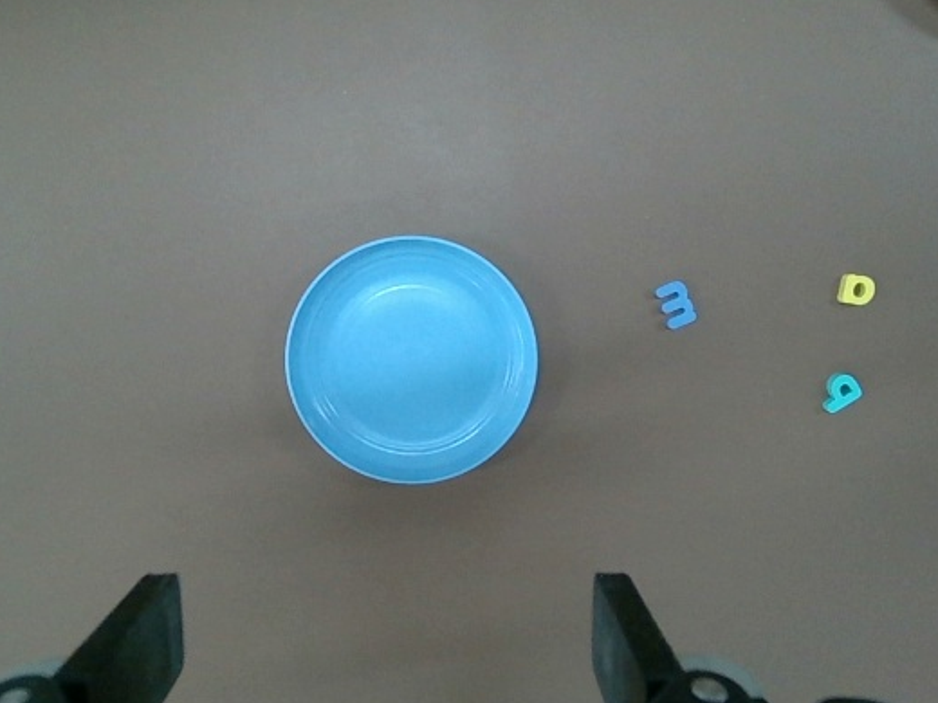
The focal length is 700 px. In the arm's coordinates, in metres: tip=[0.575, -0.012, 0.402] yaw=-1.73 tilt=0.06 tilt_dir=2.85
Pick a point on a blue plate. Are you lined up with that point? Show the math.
Blue plate: pixel (413, 361)
Where the gripper would land: (424, 330)
Gap right in the picture: about -0.009 m
Gap up in the picture: about -0.026 m
Picture right, in the arm's axes = (cos(yaw), sin(yaw)) = (cos(-1.73), sin(-1.73)) = (-0.159, -0.987)
Picture up, in the arm's axes = (-sin(yaw), cos(yaw)) = (0.987, -0.159)
Move = gap right * picture right + gap up * picture up = -0.009 * (-0.159, -0.987) + (-0.026) * (0.987, -0.159) = (-0.024, 0.013) m
Goal = tip + move = (0.575, -0.012) + (-0.024, 0.013) = (0.551, 0.001) m
Length of the move = sqrt((-0.024)^2 + 0.013^2) = 0.027 m
Lined up (within 0.02 m)? 0.027 >= 0.02, so no
